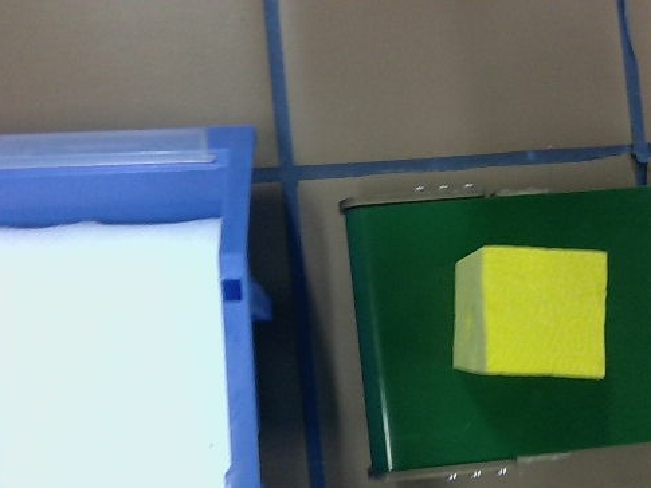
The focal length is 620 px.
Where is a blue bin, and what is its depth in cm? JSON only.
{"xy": [146, 174], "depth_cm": 34.0}
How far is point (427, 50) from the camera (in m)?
0.415
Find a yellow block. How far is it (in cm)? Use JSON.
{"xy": [528, 302], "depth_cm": 30.4}
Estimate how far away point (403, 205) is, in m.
0.343
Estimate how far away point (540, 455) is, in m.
0.342
